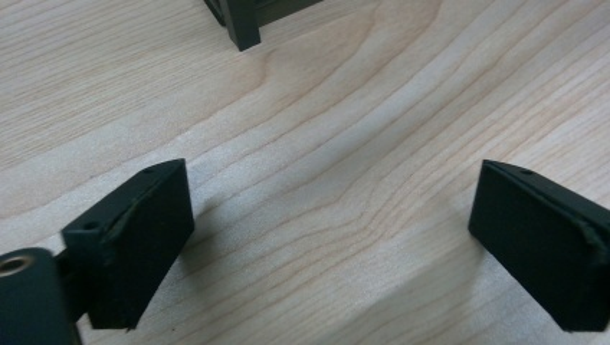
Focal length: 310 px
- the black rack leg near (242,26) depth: 0.139 m.
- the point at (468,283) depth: 0.110 m.
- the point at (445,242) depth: 0.116 m.
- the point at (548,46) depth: 0.150 m.
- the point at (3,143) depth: 0.123 m.
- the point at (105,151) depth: 0.124 m.
